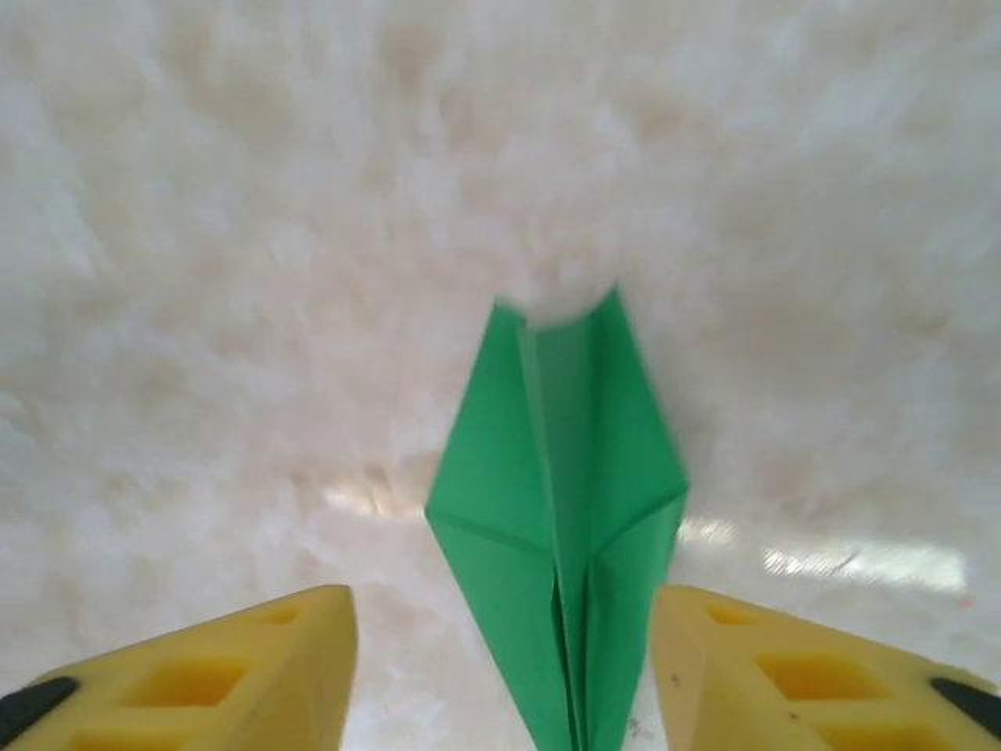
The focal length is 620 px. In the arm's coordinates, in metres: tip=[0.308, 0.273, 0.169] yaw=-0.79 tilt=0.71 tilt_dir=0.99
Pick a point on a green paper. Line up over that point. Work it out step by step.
Green paper: pixel (557, 501)
Spot straight below the gripper: (570, 563)
Gap right in the picture ≈ -0.004 m
Gap up in the picture ≈ 0.024 m
Picture right, in the arm's axes = (cos(yaw), sin(yaw)) = (cos(-0.79), sin(-0.79)) = (0.704, -0.710)
Picture up, in the arm's axes = (-sin(yaw), cos(yaw)) = (0.710, 0.704)
Move = gap right × picture right + gap up × picture up = -0.004 × (0.704, -0.710) + 0.024 × (0.710, 0.704) = (0.014, 0.020) m
Target = tip + move = (0.308, 0.273) + (0.014, 0.020) = (0.322, 0.293) m
Distance to move = √(0.014² + 0.020²) = 0.024 m
Already lined up (within 0.02 m)? 0.024 ≥ 0.02, so no
